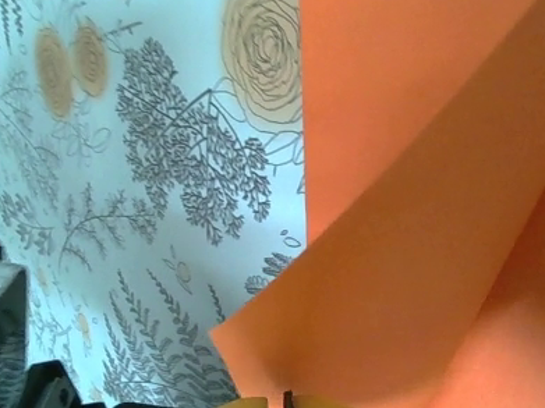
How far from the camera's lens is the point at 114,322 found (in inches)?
9.94

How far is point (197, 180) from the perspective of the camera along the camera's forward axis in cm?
17.1

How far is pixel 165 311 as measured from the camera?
209 millimetres

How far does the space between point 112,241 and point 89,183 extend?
28 millimetres

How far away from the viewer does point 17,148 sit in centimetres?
30.7

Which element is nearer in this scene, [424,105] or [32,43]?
[424,105]

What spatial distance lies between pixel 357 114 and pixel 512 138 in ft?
0.115

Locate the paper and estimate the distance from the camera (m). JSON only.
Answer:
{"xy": [492, 199], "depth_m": 0.083}

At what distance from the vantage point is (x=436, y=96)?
0.093 meters

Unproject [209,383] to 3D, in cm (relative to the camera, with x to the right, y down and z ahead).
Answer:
(-2.3, 6.5, 19.6)

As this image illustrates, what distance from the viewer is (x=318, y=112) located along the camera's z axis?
0.117m

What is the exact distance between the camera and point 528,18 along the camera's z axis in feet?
0.245

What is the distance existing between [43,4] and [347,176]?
0.182 metres

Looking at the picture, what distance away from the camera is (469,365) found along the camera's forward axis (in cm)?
10.2

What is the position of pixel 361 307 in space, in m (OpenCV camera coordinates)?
(0.015, 0.017, 0.089)

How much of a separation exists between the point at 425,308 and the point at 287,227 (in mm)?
58

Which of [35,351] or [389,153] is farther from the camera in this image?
[35,351]

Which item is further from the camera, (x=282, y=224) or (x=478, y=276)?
(x=282, y=224)
